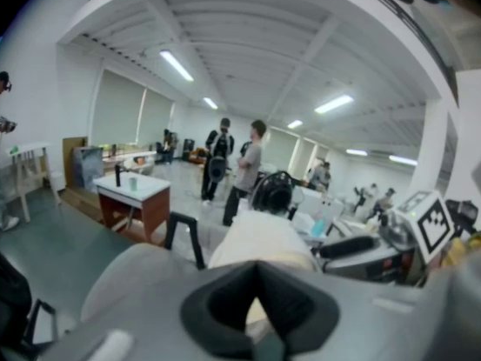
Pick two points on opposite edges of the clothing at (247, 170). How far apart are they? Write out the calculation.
True size ~ 57.8 cm
Opposite edges: (243, 189), (255, 143)
Size in the image = sqrt((255 - 243)**2 + (189 - 143)**2) = 48 px
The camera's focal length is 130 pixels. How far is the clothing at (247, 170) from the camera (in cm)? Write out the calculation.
Depth = focal length * true size / size in the image = 130 * 57.8 / 48 = 156.5 cm
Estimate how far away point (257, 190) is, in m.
0.890
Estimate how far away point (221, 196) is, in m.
3.045
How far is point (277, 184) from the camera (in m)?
0.863
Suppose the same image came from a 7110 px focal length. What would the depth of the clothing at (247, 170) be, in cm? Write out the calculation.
Depth = focal length * true size / size in the image = 7110 * 57.8 / 48 = 8561.6 cm
